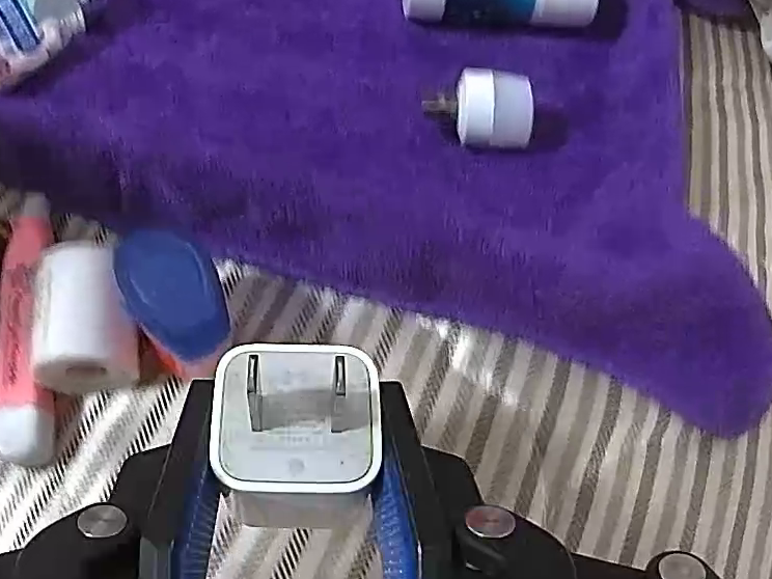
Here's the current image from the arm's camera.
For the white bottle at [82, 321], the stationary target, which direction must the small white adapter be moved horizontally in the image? left
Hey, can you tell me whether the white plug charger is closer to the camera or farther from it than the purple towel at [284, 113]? closer
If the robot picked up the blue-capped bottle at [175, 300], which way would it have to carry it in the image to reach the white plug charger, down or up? down
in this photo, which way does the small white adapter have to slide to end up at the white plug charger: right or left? left
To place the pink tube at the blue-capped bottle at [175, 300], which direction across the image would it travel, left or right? right
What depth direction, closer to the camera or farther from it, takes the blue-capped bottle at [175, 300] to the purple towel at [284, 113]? farther
